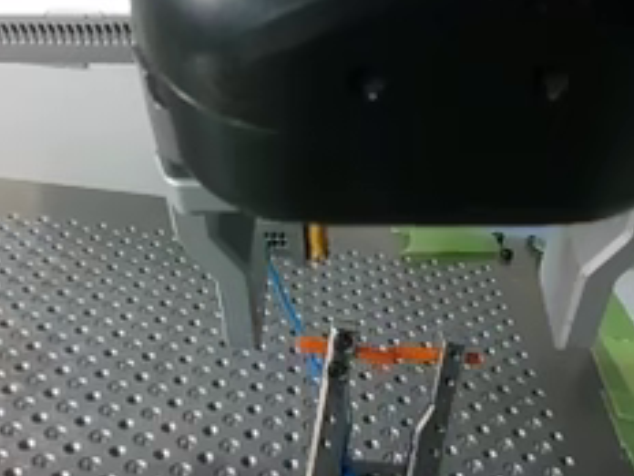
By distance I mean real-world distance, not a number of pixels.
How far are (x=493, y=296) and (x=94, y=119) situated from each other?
431 mm

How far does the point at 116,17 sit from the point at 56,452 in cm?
21.3

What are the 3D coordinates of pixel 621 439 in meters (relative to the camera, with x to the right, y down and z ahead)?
(0.164, 0.108, 0.437)

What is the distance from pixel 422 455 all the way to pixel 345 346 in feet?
0.120

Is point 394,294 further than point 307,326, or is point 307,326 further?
point 394,294

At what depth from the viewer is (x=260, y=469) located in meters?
0.381

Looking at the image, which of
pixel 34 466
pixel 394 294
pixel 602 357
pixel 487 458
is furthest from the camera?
pixel 394 294

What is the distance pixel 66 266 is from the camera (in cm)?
53.9

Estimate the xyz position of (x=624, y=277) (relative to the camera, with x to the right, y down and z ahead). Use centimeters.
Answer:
(24.0, 3.1, 63.9)

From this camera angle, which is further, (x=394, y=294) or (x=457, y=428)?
(x=394, y=294)

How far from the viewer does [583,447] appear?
42.6 centimetres

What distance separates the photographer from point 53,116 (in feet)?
2.667

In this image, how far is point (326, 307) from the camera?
530 millimetres

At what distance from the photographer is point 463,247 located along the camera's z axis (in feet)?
2.086

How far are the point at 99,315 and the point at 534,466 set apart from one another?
0.258 meters

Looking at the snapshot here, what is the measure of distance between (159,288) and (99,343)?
7.0 centimetres

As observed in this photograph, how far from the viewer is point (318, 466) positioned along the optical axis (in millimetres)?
192

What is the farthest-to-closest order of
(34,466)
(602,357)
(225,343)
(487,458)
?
1. (602,357)
2. (225,343)
3. (487,458)
4. (34,466)

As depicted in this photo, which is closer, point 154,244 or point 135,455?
point 135,455

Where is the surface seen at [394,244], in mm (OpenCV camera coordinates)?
(59, 5, 632)

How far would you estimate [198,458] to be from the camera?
0.386m

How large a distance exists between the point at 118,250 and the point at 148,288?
56 mm

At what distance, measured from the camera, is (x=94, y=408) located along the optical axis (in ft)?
1.342
